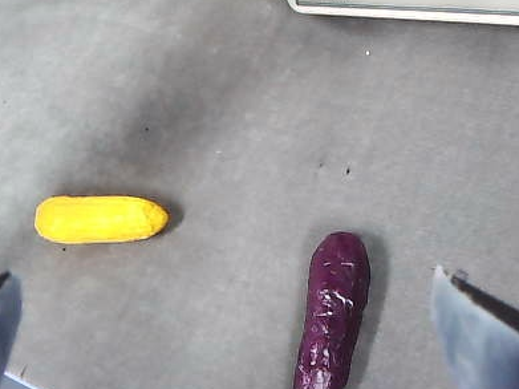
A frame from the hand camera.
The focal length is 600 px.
Prompt: I need to line up with the eggplant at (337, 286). How far sideways? Round it. Reply in plain English.
Response: Seen from the wrist camera, the eggplant is offset from the fingertips by 3 inches right.

Prompt: Determine if the end effector, advanced 20 inches along its pointing direction, would still be short of the eggplant.
Response: no

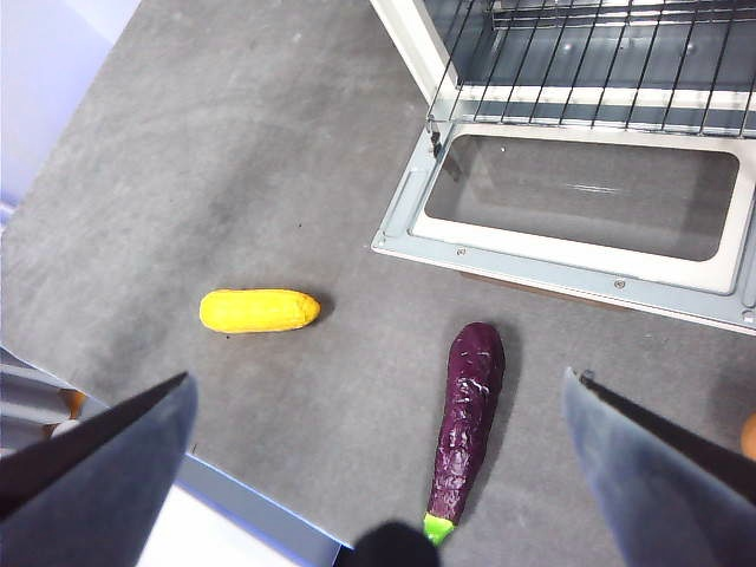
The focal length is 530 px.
Prompt: I need to line up with the eggplant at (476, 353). How far sideways? Round it. Reply in plain English.
Response: Seen from the wrist camera, the eggplant is offset from the fingertips by 3 inches right.

